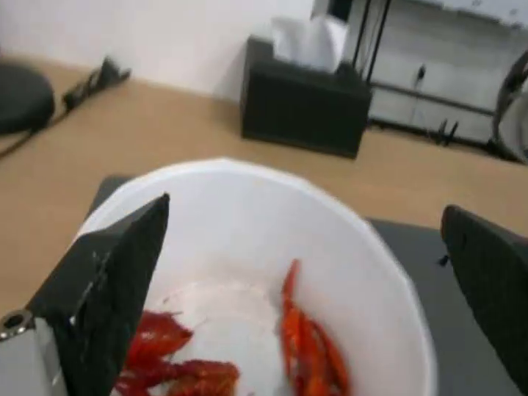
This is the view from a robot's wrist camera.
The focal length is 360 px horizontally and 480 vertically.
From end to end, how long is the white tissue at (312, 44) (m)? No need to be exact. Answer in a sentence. It measures roughly 0.12 metres.
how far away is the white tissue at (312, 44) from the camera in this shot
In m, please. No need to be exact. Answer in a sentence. The depth is 0.57 metres.
